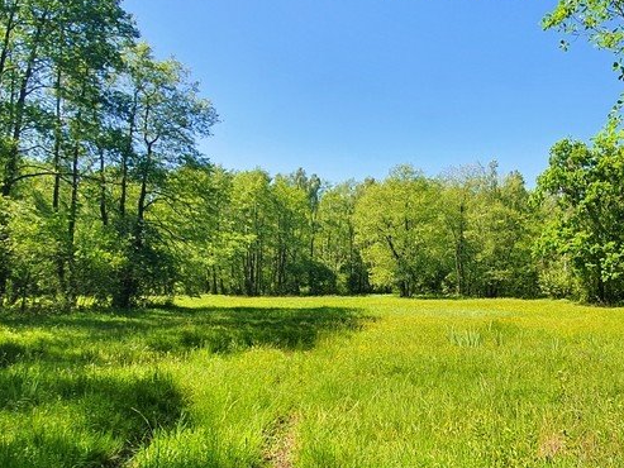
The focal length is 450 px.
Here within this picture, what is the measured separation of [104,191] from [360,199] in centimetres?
4255

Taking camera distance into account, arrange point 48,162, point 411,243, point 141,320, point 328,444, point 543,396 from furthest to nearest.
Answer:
point 411,243, point 48,162, point 141,320, point 543,396, point 328,444

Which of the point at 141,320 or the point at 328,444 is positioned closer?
the point at 328,444

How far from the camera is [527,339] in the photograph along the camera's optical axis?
35.5 feet

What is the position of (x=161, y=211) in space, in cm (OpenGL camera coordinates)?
(-767, 77, -2834)

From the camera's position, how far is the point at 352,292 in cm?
6416

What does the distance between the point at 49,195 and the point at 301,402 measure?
2480 cm

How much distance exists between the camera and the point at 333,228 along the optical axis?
2653 inches

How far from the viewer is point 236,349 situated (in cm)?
1011

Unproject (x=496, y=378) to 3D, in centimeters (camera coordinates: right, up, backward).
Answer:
(301, -235, -647)

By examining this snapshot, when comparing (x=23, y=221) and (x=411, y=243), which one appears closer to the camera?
(x=23, y=221)

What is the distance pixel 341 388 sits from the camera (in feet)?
21.0

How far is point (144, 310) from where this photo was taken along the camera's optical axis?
2267 cm

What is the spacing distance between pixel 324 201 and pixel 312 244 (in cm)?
767

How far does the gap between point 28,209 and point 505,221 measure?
1717 inches

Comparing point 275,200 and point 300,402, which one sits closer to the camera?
point 300,402

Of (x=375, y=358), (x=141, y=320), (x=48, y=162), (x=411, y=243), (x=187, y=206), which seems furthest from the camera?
(x=411, y=243)

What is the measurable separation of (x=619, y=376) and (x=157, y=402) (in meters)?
6.96

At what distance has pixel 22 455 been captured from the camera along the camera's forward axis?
4.10 m

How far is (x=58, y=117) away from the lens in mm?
22838

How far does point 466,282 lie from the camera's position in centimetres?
5278

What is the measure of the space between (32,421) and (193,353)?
4.48 metres

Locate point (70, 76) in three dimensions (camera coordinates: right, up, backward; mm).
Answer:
(-9419, 6137, -23444)
